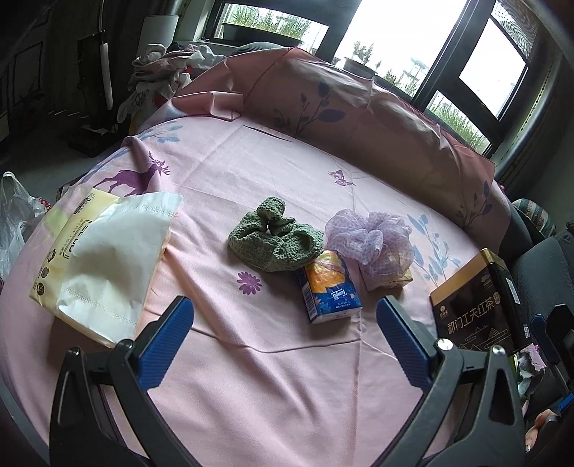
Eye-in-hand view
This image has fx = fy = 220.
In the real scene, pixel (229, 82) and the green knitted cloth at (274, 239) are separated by 0.41 m, point to point.
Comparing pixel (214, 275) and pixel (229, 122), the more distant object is pixel (229, 122).
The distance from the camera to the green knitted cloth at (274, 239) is 0.22 m.
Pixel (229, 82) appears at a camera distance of 0.40 m.
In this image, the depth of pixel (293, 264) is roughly 0.21 m.
